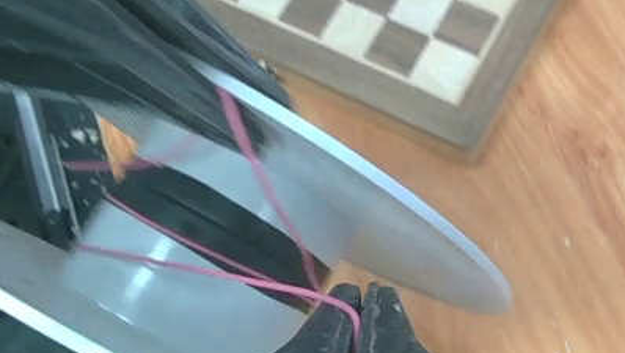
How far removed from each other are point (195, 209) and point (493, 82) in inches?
9.39

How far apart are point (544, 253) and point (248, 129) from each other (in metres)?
0.263

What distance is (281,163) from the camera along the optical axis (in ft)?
0.569

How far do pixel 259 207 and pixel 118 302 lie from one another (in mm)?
47

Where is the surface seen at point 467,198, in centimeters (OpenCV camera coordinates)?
(9.1, 1.3, 38.9)

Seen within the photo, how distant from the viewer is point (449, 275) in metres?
0.196

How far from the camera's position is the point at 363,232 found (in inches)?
7.81

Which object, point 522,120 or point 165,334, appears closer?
point 165,334

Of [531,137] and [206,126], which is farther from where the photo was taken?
[531,137]

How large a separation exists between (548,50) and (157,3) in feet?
1.075

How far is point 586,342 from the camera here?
0.347 meters

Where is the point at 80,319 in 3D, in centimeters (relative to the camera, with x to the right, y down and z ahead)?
(-5.5, 3.4, 16.5)

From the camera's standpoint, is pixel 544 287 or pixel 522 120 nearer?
pixel 544 287

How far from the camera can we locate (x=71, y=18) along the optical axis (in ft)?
0.432

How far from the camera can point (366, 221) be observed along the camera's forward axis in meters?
0.186

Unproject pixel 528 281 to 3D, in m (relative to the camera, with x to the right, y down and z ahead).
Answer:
(0.121, 0.059, 0.365)

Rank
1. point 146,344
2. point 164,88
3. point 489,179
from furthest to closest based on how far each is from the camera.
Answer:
point 489,179
point 146,344
point 164,88

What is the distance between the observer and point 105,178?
455mm

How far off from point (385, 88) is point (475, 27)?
0.213ft

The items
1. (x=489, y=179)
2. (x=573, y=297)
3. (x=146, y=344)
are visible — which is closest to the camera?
(x=146, y=344)

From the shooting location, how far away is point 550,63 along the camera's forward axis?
0.407 m

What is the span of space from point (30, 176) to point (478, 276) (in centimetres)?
34.7

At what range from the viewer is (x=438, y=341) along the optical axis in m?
0.364
